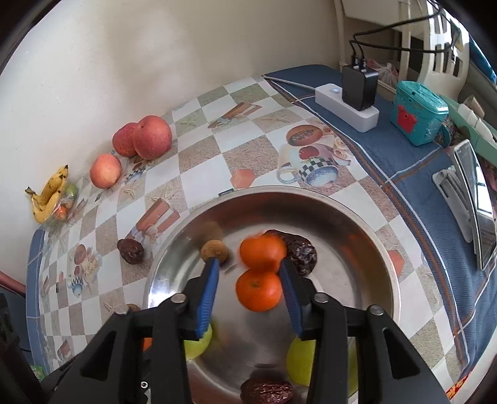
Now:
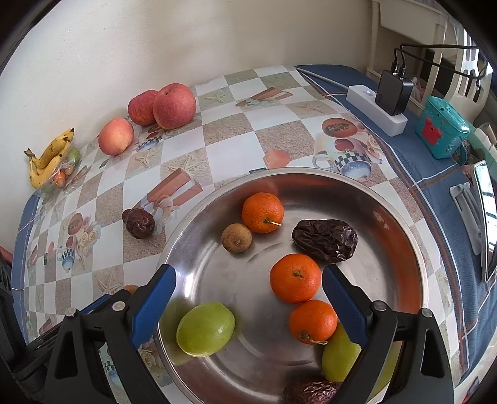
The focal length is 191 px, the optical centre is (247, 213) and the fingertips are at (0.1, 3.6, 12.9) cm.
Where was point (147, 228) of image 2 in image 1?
[137, 255]
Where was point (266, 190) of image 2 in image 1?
[232, 211]
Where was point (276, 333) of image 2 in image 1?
[248, 338]
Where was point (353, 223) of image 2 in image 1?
[319, 232]
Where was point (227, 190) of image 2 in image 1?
[195, 217]
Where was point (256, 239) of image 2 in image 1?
[228, 255]
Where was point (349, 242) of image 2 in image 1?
[306, 254]
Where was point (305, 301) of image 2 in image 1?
[268, 309]
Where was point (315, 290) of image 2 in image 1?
[274, 298]
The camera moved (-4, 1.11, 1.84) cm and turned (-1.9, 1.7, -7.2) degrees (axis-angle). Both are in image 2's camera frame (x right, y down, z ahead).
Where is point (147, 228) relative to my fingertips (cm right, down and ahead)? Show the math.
Same point in image 1: (137, 255)
Lens distortion: too large to triangulate
Depth by eye: about 17.7 cm
Right of the camera: about -10.3 cm
Down from the camera: about 1.5 cm
From the fingertips = (right, down, depth) - fingertips = (-10.3, 1.5, 17.7) - (0.1, 3.6, 12.9) = (-10.4, -2.1, 4.8) cm
Between the fingers? no
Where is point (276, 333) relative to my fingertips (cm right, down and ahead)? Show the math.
Same point in image 1: (248, 338)
Lens distortion: too large to triangulate
Depth by eye: about 13.5 cm
Right of the camera: about 2.4 cm
Down from the camera: about 9.9 cm
From the fingertips = (right, down, depth) - fingertips = (2.4, 9.9, 13.5) - (0.1, 3.6, 12.9) = (2.3, 6.3, 0.6) cm
Between the fingers? no
